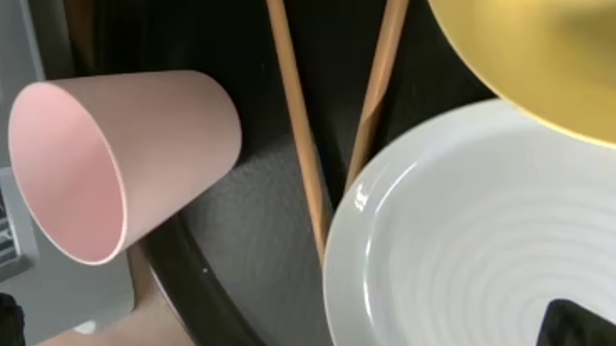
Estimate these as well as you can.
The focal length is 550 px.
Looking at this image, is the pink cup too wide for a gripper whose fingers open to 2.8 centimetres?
Yes
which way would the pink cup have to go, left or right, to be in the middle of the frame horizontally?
Right
